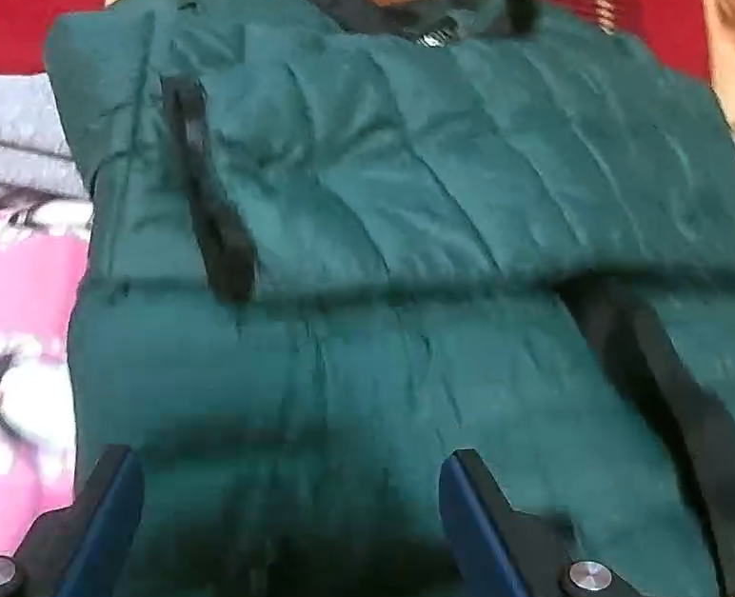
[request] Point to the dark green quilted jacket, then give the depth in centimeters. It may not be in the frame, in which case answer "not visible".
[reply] (393, 231), 22.7 centimeters
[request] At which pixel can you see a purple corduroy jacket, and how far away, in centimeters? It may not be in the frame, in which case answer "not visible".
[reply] not visible
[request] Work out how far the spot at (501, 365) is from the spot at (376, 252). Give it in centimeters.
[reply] The distance is about 6.3 centimeters.
